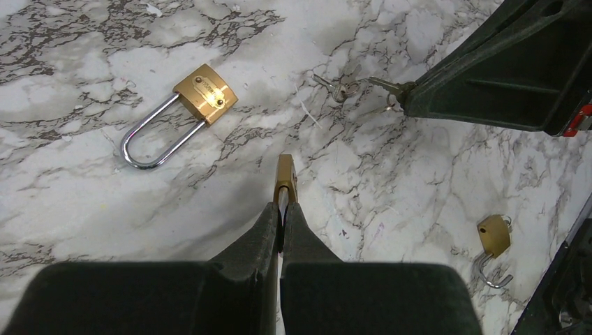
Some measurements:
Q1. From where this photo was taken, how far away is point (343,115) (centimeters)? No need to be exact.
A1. 25

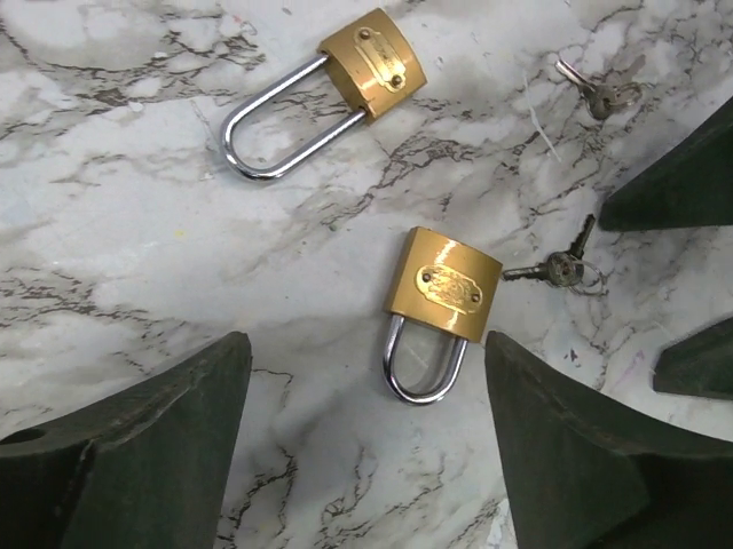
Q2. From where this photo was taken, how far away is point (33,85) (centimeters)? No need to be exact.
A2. 14

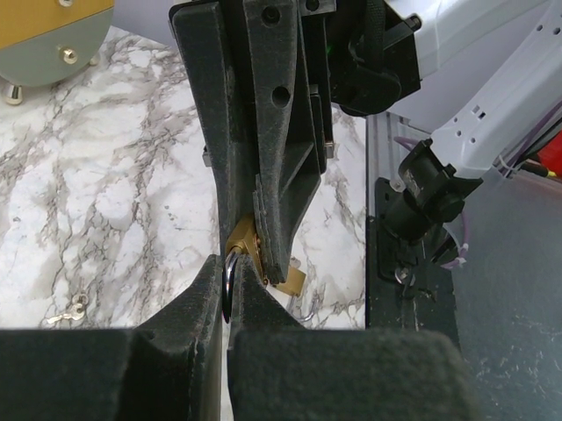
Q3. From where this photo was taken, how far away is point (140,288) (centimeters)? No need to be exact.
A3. 39

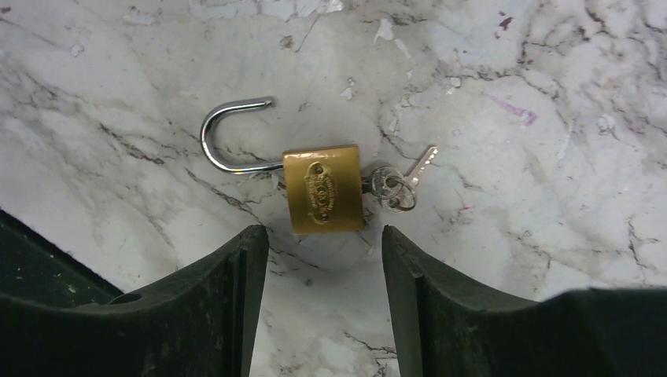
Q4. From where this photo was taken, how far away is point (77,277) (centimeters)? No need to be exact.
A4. 17

